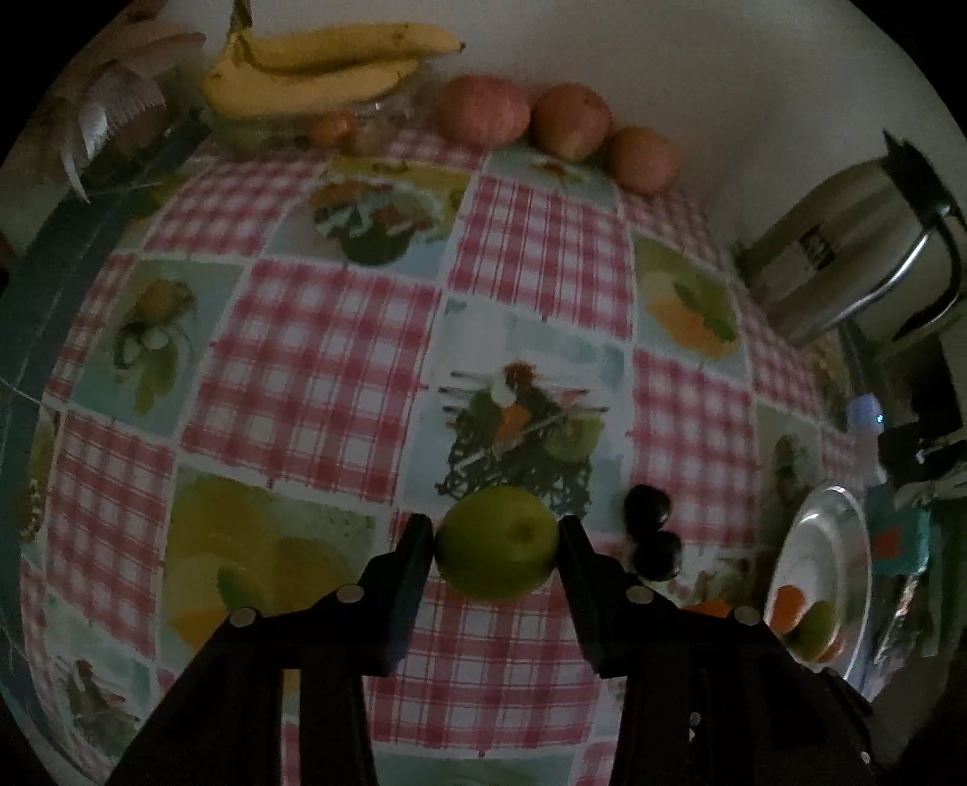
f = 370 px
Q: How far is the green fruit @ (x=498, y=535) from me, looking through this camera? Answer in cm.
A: 11.0 cm.
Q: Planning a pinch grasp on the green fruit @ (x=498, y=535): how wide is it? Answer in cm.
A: 3.9 cm.
